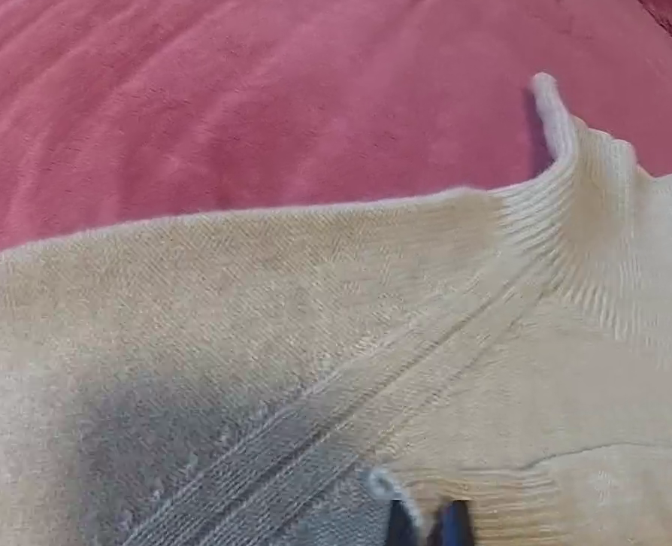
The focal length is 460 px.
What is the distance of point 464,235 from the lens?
0.563 feet

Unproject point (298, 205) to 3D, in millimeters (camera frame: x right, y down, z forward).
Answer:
(-14, -25, 168)

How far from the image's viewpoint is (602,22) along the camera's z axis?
1.452 feet

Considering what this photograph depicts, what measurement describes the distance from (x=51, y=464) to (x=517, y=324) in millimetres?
163

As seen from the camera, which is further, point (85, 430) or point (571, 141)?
point (571, 141)

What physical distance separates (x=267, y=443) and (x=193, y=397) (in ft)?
0.079

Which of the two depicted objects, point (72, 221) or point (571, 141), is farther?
point (571, 141)

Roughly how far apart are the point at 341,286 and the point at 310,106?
9.1 centimetres

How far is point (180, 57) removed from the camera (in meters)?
0.189

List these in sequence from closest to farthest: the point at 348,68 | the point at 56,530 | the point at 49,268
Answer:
the point at 56,530, the point at 49,268, the point at 348,68

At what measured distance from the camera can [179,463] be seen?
0.110m

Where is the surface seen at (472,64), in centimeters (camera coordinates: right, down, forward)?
(7.4, -13.2, 25.7)

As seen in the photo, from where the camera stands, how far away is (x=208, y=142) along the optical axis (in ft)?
0.558

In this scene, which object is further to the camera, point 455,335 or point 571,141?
point 571,141

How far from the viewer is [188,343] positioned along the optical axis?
0.421ft

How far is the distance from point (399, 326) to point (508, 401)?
0.046 meters

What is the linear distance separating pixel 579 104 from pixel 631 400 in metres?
0.224

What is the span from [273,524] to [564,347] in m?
0.128

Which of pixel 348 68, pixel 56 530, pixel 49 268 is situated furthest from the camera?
pixel 348 68

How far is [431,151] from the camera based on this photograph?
0.203 meters

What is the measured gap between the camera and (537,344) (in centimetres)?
16.3

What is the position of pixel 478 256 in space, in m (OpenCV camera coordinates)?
(0.053, -0.007, 0.171)

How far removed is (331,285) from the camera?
14.8 cm
